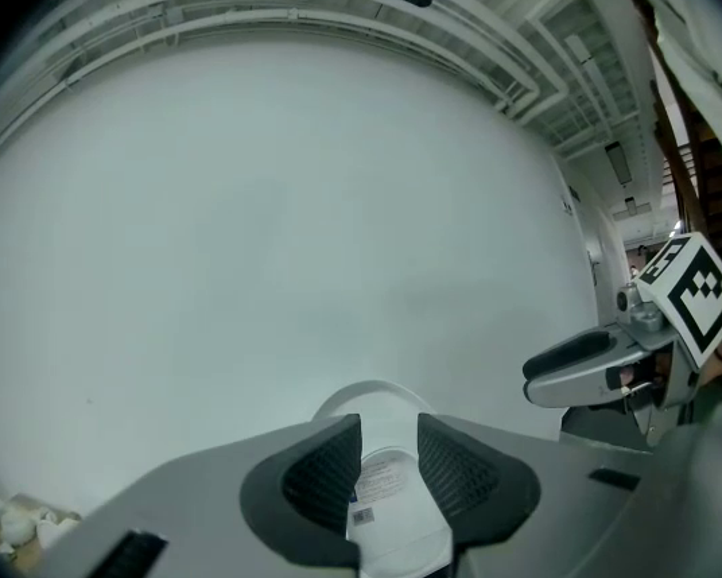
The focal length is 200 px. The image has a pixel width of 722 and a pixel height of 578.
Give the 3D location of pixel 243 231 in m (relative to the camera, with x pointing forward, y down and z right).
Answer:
(0.464, -0.143, -0.284)

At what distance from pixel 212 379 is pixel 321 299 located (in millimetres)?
307

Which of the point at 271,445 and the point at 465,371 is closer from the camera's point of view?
the point at 271,445

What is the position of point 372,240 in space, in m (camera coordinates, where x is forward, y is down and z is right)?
(0.550, -0.132, 0.030)

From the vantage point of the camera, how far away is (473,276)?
0.632 meters

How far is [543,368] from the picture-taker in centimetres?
15.5

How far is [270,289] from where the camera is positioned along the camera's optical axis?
0.455 m

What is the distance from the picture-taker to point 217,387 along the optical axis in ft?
1.235

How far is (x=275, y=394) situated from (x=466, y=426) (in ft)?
1.436

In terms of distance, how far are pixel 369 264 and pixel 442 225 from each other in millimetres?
304

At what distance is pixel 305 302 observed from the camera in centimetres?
46.9

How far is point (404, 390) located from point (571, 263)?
1.512m

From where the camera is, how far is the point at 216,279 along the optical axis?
0.426 metres

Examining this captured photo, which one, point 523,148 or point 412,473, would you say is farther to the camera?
point 523,148

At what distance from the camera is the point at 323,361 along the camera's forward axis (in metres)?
0.448

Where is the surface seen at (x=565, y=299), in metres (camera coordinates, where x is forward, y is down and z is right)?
(0.845, 0.029, 1.174)

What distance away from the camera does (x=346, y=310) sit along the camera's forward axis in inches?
19.34

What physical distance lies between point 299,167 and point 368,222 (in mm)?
252

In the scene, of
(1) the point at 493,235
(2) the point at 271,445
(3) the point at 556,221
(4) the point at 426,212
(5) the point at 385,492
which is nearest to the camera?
(2) the point at 271,445

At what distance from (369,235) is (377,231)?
0.029m

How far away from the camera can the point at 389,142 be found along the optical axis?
25.70 inches

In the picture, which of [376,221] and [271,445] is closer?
[271,445]

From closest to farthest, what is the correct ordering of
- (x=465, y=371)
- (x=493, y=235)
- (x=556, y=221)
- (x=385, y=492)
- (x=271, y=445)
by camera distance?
1. (x=271, y=445)
2. (x=385, y=492)
3. (x=465, y=371)
4. (x=493, y=235)
5. (x=556, y=221)
